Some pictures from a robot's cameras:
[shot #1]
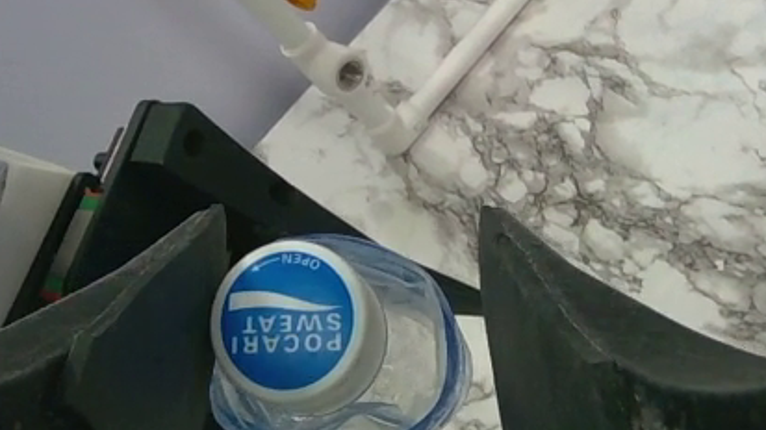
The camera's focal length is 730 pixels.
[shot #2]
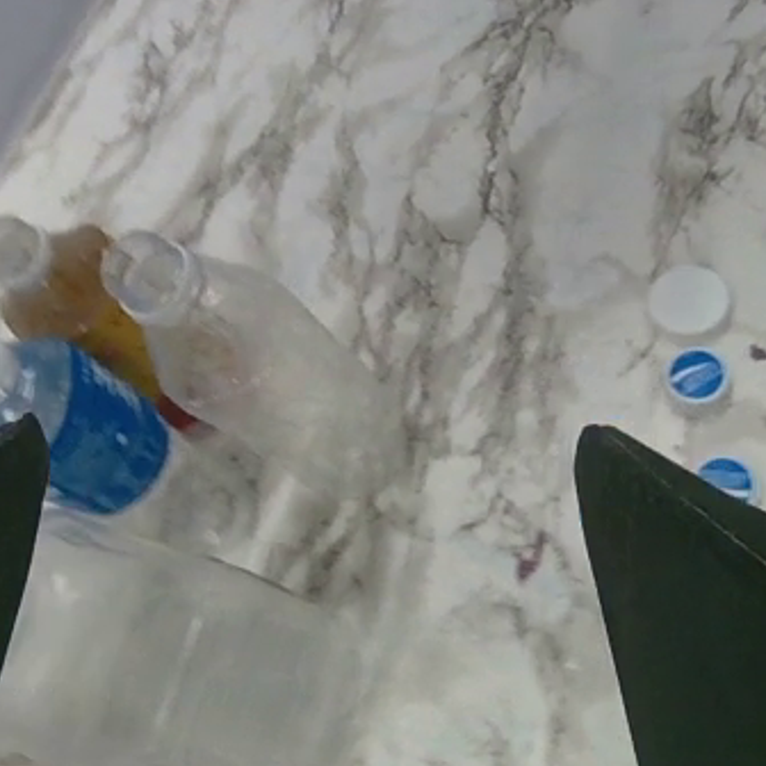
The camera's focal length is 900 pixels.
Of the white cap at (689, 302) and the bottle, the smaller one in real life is the white cap.
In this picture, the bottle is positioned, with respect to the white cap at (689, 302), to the left.
